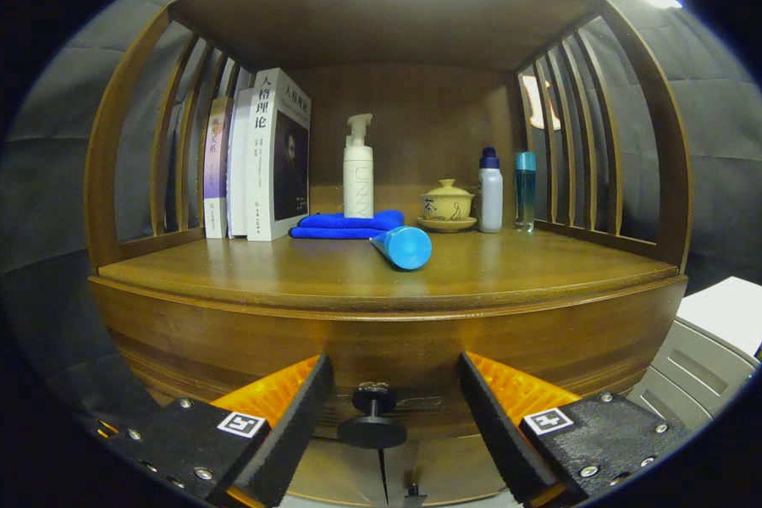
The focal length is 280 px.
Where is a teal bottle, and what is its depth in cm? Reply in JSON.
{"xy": [525, 190], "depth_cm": 39.8}
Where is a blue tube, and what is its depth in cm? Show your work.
Position in the image: (405, 247)
Opposite edges: (384, 257), (430, 238)
Apparent span = √((430 − 384)² + (257 − 238)²) = 50 px
Actual span ≈ 3.6 cm
Distance = focal length × actual span / apparent span = 280 × 3.6 / 50 = 20.2 cm
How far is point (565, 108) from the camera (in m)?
0.306
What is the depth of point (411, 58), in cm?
41.0
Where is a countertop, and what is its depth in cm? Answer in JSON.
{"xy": [316, 272], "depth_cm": 19.6}
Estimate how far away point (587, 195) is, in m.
0.292
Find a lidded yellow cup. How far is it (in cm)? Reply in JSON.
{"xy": [448, 205], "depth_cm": 37.1}
